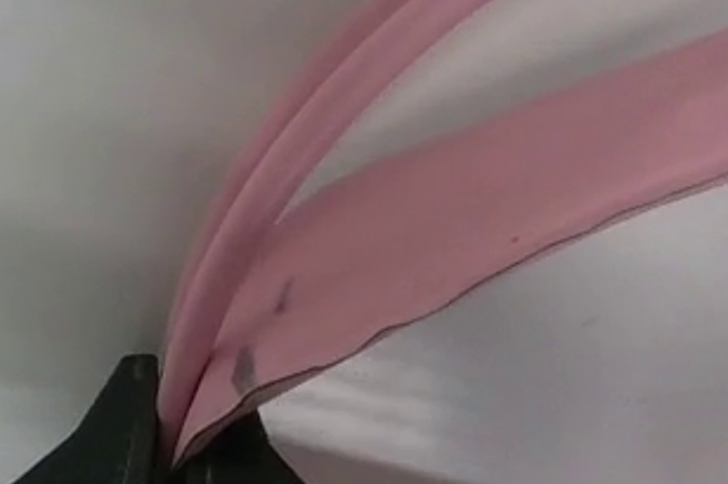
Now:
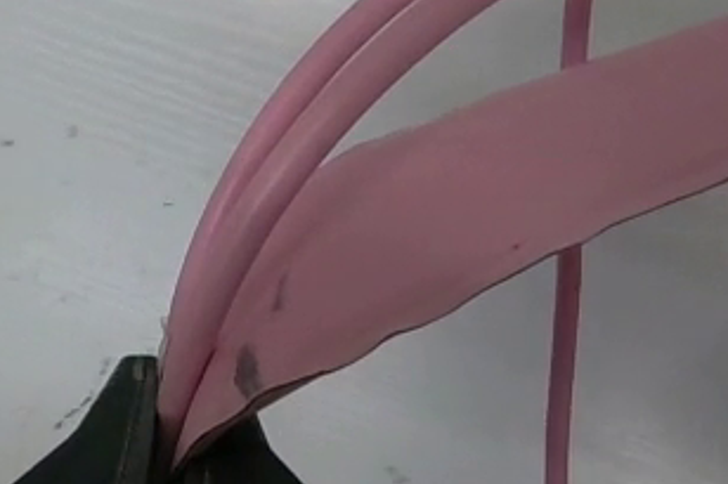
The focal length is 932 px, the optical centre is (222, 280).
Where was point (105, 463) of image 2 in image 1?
on the gripper
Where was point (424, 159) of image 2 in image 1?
moved
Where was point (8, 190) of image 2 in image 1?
out of view
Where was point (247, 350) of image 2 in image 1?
moved
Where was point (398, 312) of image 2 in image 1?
moved
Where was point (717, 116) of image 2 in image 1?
moved
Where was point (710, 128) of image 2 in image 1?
moved
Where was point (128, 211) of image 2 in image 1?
out of view
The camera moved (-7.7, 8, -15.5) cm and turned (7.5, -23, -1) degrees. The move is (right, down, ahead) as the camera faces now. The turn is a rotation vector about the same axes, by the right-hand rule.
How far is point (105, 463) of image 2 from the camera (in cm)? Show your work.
Same point in image 1: it moves with the camera, so can't triangulate
Depth ≈ 9.9 cm
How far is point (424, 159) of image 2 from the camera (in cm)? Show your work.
Same point in image 1: it moved, so can't triangulate
Depth ≈ 11.8 cm
